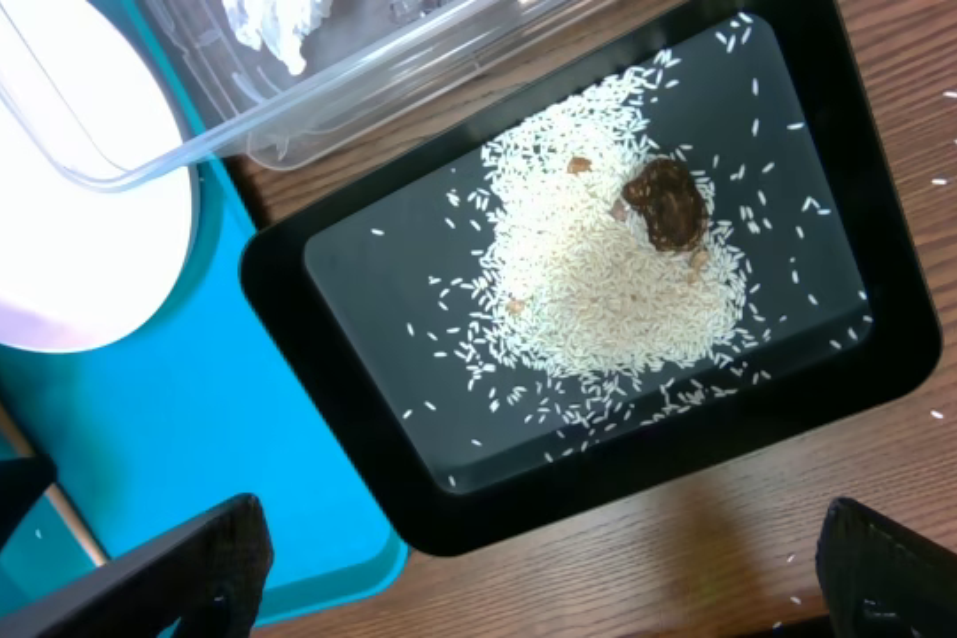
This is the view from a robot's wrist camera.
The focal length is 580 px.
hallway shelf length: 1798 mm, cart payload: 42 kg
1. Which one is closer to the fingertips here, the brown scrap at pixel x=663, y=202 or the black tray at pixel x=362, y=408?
the brown scrap
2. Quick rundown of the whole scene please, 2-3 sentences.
A black tray sits on a wood-grain surface with a heap of white grains, a shiny dark brown lump and a few small tan bits in it. To the left are a blue tray and a round white object, with a clear plastic container overlapping them at the top. Dark gripper fingers show at the bottom corners, and some grains have spilled outside the black tray.
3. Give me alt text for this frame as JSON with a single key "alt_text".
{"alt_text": "Top-down view of a black tray holding a pile of white rice-like grains and a dark brown lump, on a wood-grain surface beside a blue tray and a clear plastic container."}
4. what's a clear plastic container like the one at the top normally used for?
It's normally used for storing food or small items.
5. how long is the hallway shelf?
1798 mm
